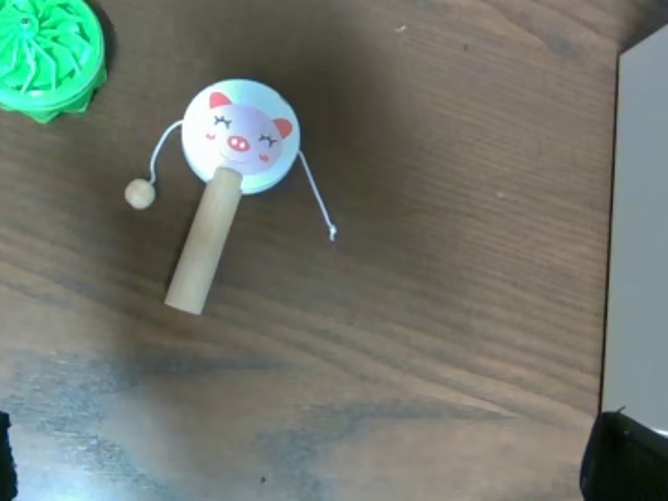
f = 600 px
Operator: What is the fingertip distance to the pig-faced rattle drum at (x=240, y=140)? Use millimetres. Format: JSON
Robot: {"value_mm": 172}
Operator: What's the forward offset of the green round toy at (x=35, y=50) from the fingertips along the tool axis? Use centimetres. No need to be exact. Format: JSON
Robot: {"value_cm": 16}
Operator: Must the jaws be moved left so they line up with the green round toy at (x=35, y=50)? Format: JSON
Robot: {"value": true}
